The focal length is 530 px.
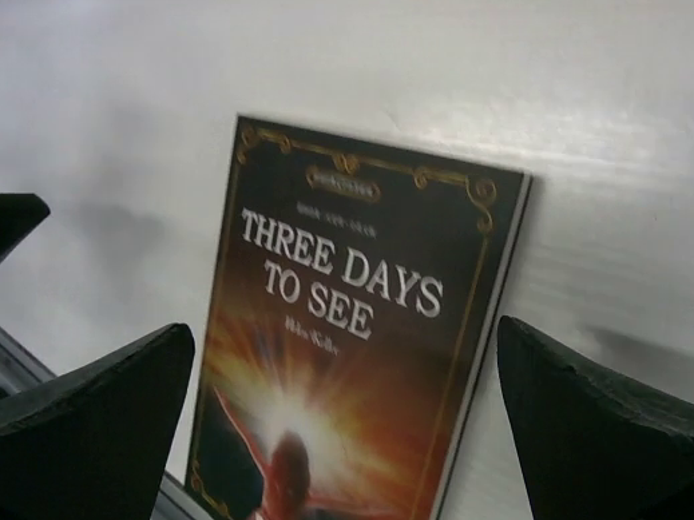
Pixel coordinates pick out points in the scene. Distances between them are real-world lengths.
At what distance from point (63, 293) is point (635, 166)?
38.2cm

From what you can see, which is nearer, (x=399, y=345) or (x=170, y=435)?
(x=170, y=435)

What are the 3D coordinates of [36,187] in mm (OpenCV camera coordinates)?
(-240, -56, 413)

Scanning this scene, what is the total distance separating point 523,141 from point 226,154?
0.508ft

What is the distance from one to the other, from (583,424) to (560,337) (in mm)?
86

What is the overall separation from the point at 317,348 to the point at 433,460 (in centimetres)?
6.6

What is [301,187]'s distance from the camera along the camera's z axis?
23.0 cm

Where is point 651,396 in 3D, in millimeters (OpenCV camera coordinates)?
(52, 23, 87)

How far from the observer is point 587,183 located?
164 mm

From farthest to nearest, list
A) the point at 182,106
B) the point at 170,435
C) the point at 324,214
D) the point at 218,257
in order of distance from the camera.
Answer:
the point at 182,106 > the point at 218,257 > the point at 324,214 > the point at 170,435

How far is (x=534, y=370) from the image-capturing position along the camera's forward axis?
11.6cm

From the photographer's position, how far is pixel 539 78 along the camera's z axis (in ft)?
0.57

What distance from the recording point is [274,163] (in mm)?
241

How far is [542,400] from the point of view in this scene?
0.365ft

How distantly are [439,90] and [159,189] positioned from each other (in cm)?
18.5

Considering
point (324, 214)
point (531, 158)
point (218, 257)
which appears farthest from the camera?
point (218, 257)

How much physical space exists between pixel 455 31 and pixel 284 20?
0.09 m

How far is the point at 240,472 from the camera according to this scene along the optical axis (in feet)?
0.85

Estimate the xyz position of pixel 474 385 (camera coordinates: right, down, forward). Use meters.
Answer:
(0.045, 0.044, 0.185)

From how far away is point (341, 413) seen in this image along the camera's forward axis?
0.22m

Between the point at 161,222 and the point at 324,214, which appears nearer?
the point at 324,214

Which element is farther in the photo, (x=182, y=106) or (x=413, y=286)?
(x=182, y=106)

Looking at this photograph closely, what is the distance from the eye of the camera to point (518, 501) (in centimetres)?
18.0
